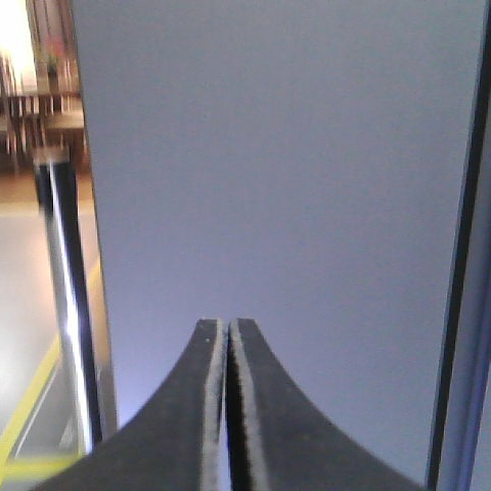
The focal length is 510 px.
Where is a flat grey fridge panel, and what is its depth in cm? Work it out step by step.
Position in the image: (289, 174)
Opposite edges: (100, 240), (453, 240)
Apparent span = 453 - 100 = 353 px
Real span ≈ 37.4 cm
Depth = focal length × real span / apparent span = 510 × 37.4 / 353 = 54.0 cm
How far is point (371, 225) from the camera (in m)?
0.538
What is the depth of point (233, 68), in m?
0.482
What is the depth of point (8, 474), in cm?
136.4
